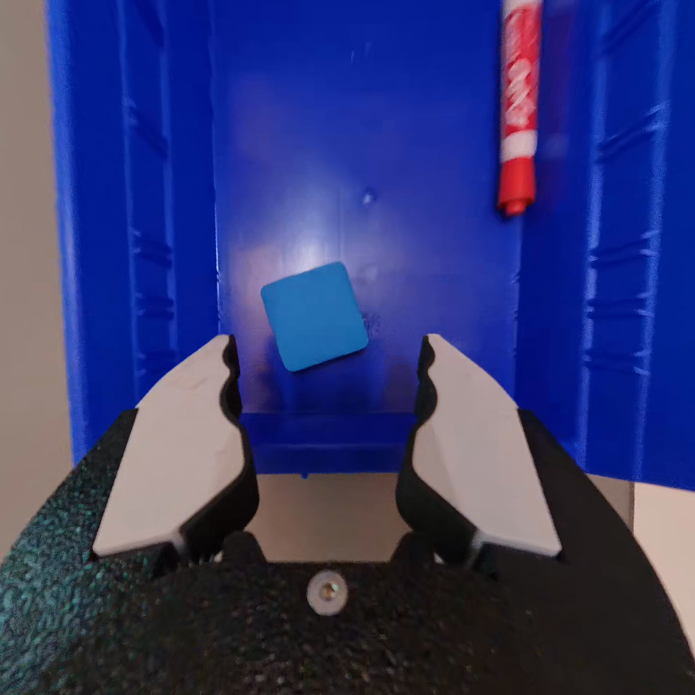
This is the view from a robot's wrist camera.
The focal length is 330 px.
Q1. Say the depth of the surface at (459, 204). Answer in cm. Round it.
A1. About 21 centimetres.

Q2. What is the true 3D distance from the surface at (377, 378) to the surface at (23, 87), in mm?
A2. About 265 millimetres.

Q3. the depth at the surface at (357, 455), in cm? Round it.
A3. About 16 centimetres.

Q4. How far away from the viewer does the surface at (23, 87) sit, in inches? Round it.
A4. About 7 inches.

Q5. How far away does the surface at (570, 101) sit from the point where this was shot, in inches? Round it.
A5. About 7 inches.

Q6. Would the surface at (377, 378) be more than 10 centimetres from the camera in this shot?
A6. Yes.

